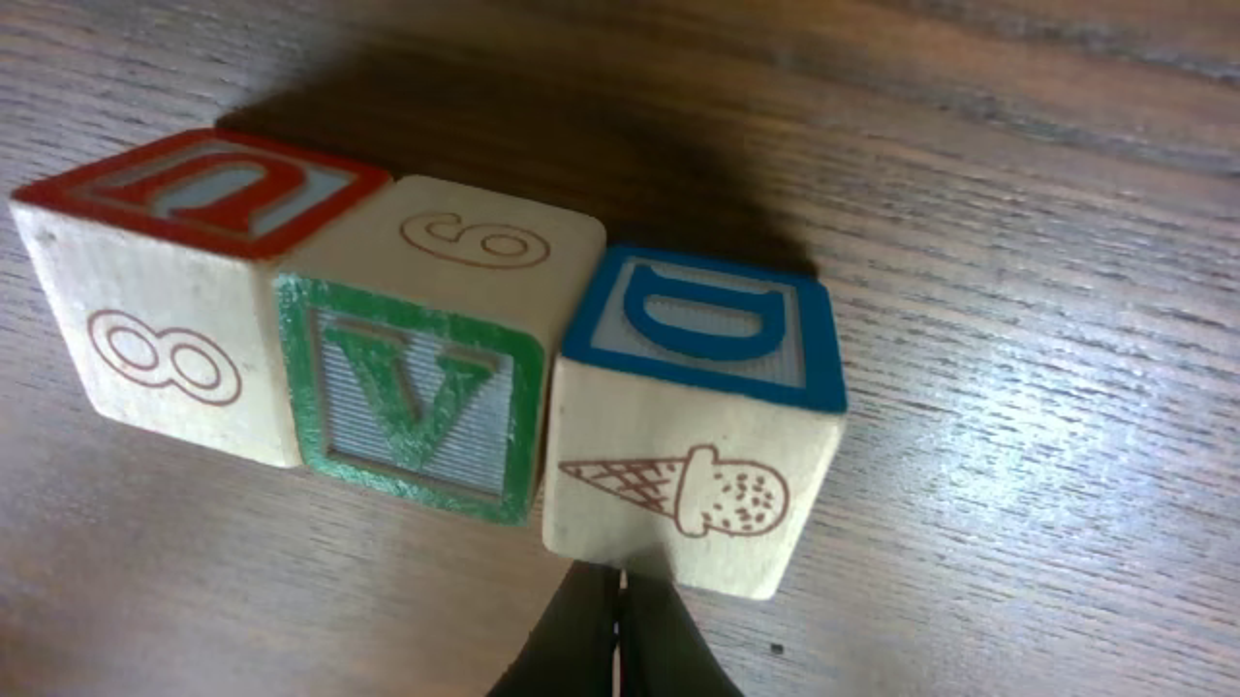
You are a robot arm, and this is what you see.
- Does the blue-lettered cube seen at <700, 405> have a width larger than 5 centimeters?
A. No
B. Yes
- A.
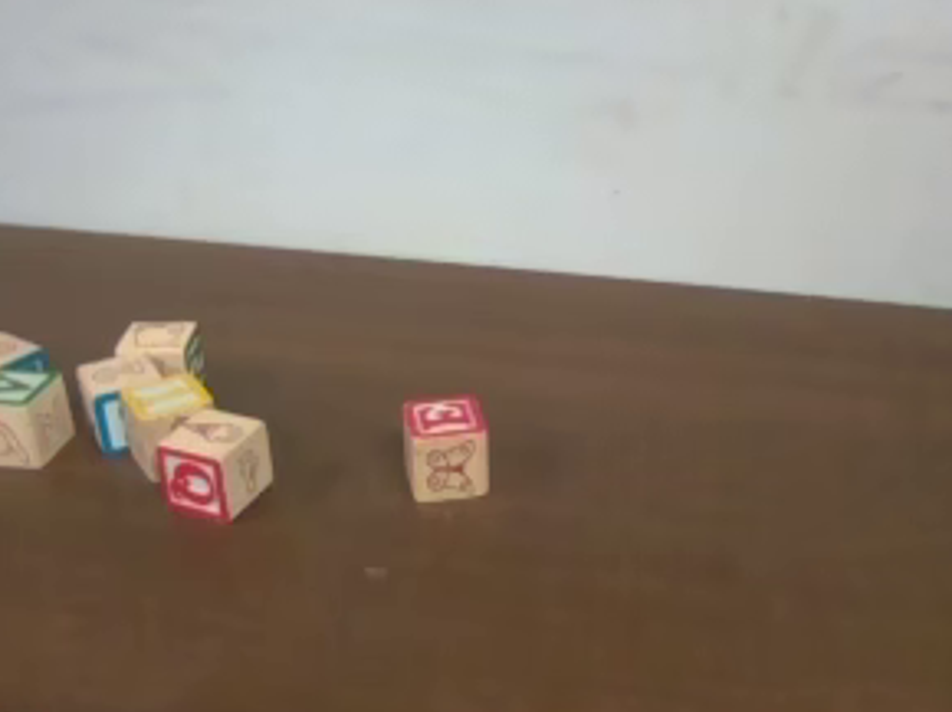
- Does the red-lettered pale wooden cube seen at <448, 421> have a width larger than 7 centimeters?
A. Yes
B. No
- B.
